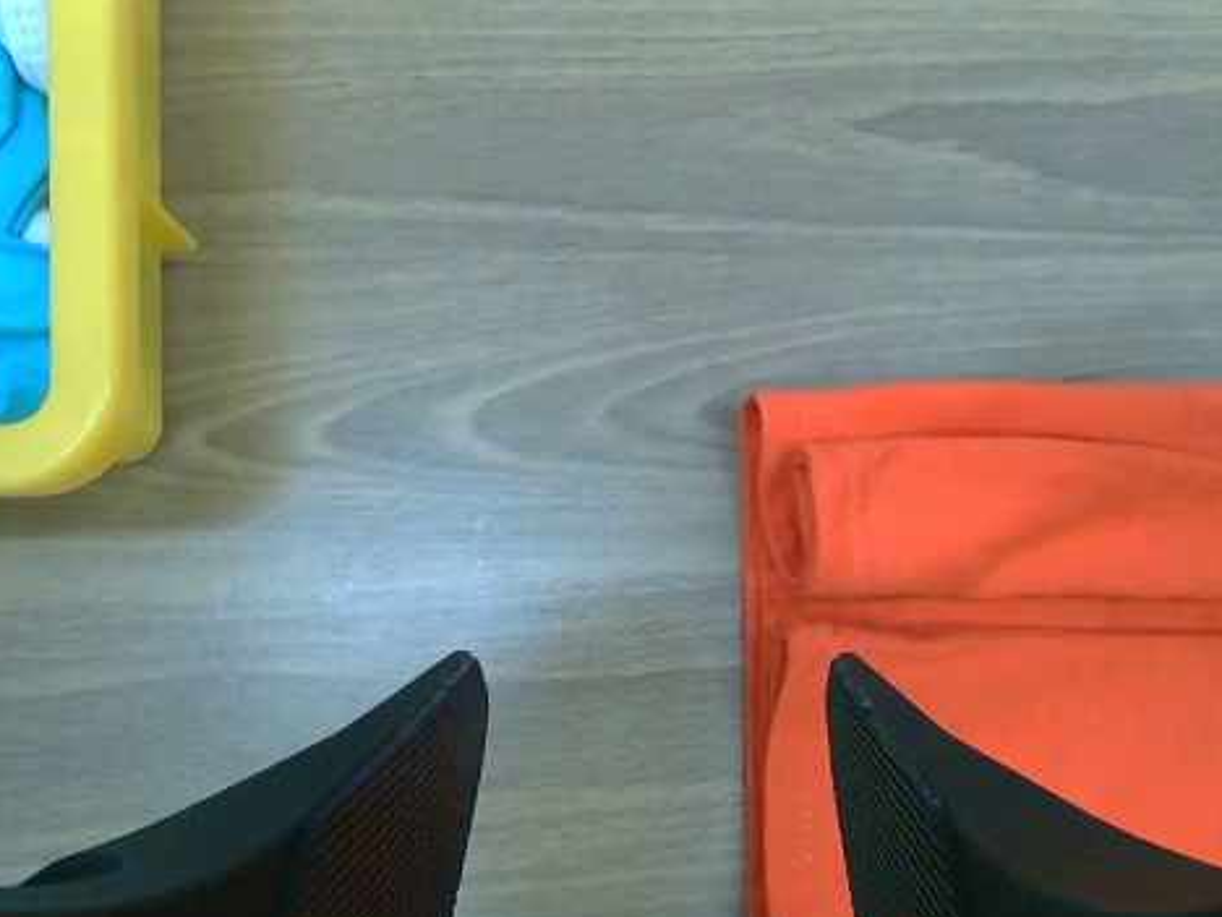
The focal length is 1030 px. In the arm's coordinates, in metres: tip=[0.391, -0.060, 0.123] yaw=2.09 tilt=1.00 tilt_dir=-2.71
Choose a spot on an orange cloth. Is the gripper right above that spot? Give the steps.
Orange cloth: pixel (1205, 607)
Going straight down, the gripper lands at: (614, 674)
Offset right in the picture ≈ 0.155 m
Offset up in the picture ≈ 0.017 m
Picture right, in the arm's axes = (cos(yaw), sin(yaw)) = (cos(2.09), sin(2.09)) = (-0.496, 0.868)
Picture up, in the arm's axes = (-sin(yaw), cos(yaw)) = (-0.868, -0.496)
Move = offset right * picture right + offset up * picture up = 0.155 * (-0.496, 0.868) + 0.017 * (-0.868, -0.496) = (-0.092, 0.126) m
Goal = tip + move = (0.391, -0.060) + (-0.092, 0.126) = (0.299, 0.066) m
Distance to move = sqrt((-0.092)^2 + 0.126^2) = 0.156 m
Lined up (within 0.02 m)? 0.156 >= 0.02, so no
